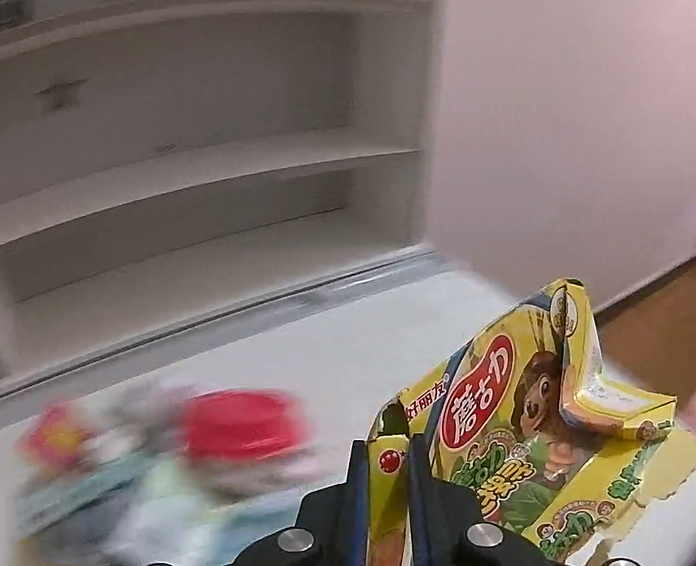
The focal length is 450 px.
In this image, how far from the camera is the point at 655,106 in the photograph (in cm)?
109.7

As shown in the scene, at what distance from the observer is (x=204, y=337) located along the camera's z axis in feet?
1.281

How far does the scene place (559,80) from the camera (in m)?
0.837

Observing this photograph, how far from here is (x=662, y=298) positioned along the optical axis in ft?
5.804

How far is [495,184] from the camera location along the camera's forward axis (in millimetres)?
883

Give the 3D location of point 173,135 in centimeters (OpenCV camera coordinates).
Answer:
(-20.2, -17.4, 47.5)

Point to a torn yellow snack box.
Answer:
[535,444]

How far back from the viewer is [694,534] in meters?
0.203

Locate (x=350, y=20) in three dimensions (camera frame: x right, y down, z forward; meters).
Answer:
(-0.003, -0.346, 0.517)

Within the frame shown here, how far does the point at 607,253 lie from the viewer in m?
1.320

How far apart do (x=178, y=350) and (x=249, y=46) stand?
0.354 m

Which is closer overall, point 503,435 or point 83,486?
point 503,435

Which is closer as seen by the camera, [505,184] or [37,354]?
[37,354]

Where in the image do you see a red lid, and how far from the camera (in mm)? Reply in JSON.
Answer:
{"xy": [242, 430], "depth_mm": 239}

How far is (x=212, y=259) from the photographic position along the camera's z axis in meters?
0.514

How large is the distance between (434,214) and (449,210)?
38 mm

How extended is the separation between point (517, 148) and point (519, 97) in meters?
0.112

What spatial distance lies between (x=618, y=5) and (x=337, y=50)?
0.837 m

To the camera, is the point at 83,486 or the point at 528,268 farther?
the point at 528,268
